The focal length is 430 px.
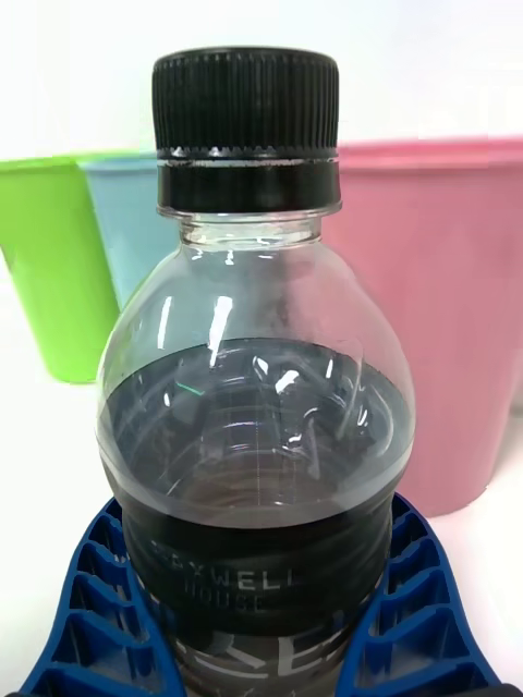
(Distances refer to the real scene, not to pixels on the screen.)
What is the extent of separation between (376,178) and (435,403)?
0.131m

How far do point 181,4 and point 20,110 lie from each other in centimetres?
29.2

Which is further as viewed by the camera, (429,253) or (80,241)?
(80,241)

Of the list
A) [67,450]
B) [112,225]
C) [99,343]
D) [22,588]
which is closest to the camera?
[22,588]

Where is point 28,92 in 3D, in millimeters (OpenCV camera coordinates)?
(-284, -323, 526)

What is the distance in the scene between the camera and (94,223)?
0.388 m

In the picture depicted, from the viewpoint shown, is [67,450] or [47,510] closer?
[47,510]

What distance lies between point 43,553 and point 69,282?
245mm

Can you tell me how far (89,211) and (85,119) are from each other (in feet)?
0.633

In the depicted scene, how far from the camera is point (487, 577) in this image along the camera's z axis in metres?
0.249

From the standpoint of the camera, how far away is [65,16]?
0.450 m

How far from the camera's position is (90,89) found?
475mm

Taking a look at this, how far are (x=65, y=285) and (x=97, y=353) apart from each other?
0.258ft

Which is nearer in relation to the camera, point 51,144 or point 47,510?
point 47,510

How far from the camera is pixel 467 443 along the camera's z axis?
0.265 metres

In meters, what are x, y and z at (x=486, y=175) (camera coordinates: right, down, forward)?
(0.101, -0.077, 0.186)

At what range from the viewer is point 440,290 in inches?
8.44

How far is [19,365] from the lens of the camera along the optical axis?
53.1 centimetres

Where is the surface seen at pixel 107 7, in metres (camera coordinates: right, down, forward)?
(-0.149, -0.343, 0.420)

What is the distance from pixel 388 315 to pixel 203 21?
0.335 meters

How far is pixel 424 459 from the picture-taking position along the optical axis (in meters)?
0.267

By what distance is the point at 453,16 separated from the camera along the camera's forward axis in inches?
11.31

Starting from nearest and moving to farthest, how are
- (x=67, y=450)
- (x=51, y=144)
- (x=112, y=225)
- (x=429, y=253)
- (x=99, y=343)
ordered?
1. (x=429, y=253)
2. (x=112, y=225)
3. (x=67, y=450)
4. (x=99, y=343)
5. (x=51, y=144)
